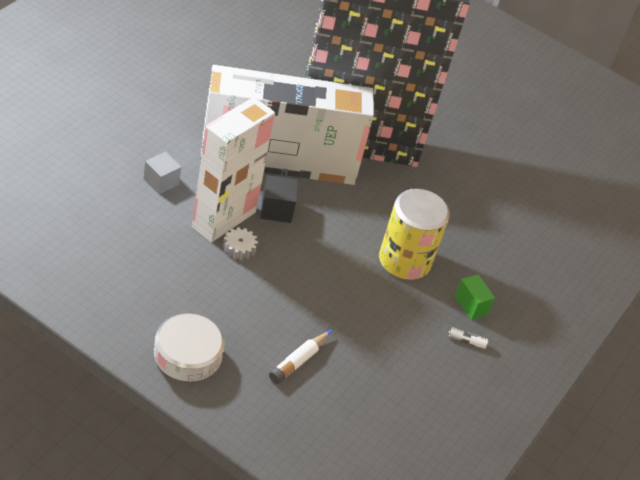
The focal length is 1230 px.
| range the battery at (468, 338) to the can at (189, 347) (cm) | 37 |
| range pixel (185, 380) to the box at (232, 168) (cm) | 28 |
| range pixel (480, 15) to pixel (288, 119) (cm) | 58 |
